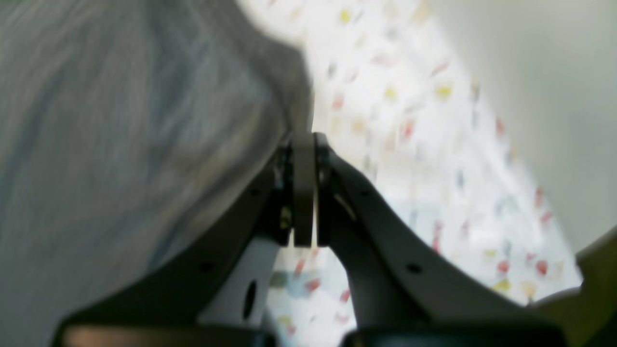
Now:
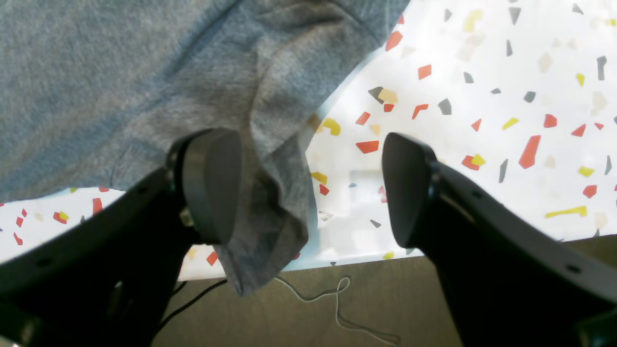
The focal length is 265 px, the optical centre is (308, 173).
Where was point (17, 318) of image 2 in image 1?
on the gripper
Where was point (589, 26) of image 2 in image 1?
[436, 160]
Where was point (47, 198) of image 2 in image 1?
out of view
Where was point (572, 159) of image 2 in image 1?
[477, 254]
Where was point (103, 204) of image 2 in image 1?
out of view
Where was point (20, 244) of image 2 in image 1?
out of view
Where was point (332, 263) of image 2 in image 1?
out of view
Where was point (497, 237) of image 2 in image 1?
on the gripper
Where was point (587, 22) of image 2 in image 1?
[433, 158]
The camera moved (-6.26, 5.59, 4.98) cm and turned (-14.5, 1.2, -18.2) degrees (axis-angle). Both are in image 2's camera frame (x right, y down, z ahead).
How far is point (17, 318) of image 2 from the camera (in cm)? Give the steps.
Match in image 1: it moves with the camera, so can't triangulate
Depth ≈ 4.1 cm
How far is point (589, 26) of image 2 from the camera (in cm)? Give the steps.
Match in image 1: (436, 160)
Lens distortion: too large to triangulate
Depth ≈ 15.0 cm
